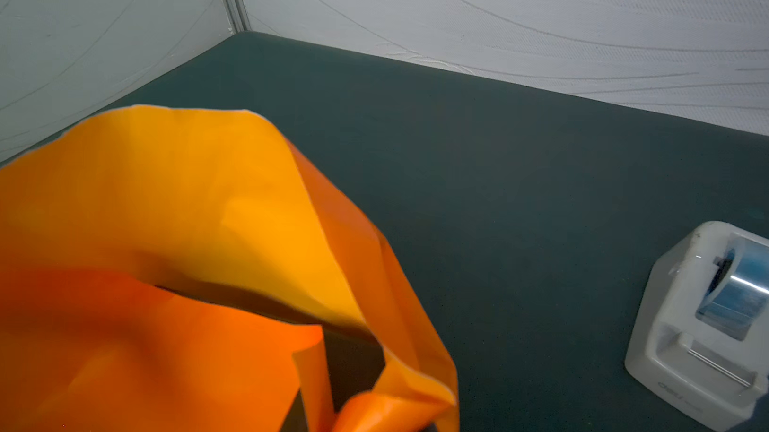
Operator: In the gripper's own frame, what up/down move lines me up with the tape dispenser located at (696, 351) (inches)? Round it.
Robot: down: 3 inches
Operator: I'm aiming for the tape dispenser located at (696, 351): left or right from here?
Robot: right
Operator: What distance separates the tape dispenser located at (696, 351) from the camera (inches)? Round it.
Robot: 7 inches
